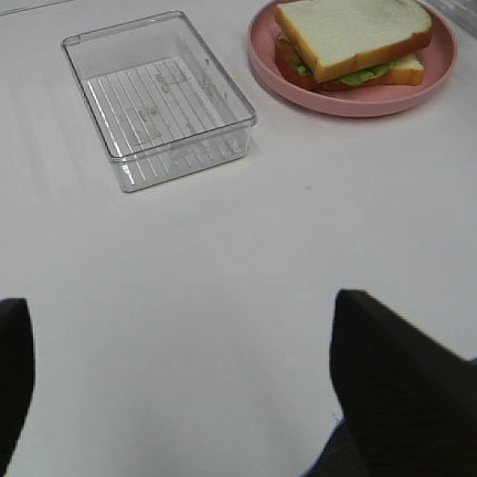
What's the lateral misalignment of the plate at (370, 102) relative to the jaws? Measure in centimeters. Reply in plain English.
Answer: 18.3 centimeters to the right, more or less.
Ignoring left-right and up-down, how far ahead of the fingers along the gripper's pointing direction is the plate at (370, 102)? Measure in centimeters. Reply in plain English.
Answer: 39.5 centimeters from the fingertips.
